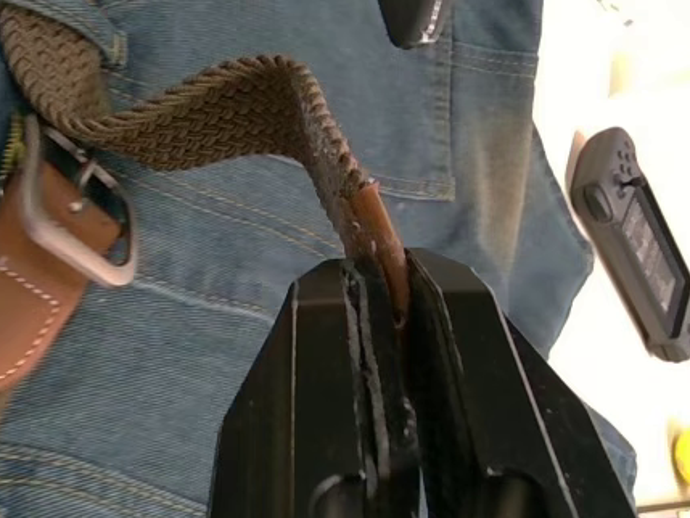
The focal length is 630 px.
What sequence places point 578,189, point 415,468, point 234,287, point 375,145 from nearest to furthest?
1. point 415,468
2. point 234,287
3. point 375,145
4. point 578,189

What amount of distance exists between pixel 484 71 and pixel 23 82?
0.267m

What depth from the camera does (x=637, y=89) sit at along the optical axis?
61.9 cm

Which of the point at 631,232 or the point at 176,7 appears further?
the point at 631,232

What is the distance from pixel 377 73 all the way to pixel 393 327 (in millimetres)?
267

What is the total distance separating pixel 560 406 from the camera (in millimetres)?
65

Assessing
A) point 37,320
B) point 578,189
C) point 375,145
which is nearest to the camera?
point 37,320

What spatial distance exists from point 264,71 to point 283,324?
0.242ft

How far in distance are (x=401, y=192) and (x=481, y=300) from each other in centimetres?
24.3

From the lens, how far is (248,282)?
22.8cm

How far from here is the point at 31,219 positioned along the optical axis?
149 mm

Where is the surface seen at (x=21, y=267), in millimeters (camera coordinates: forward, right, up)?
(154, -80, -2)

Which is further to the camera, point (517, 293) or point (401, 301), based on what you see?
point (517, 293)

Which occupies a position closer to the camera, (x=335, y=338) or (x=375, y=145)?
(x=335, y=338)

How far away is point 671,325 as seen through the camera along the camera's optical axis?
21.60 inches

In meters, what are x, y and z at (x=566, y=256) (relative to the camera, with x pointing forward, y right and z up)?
(0.436, 0.153, 0.002)

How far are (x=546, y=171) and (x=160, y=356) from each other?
13.44 inches

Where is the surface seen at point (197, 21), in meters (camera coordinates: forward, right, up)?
(0.236, -0.057, 0.091)

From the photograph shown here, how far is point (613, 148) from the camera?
19.93 inches

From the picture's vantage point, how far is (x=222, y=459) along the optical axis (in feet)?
0.201

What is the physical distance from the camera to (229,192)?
0.232 meters

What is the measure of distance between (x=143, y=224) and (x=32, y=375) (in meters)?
0.057

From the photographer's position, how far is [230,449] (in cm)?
6.2
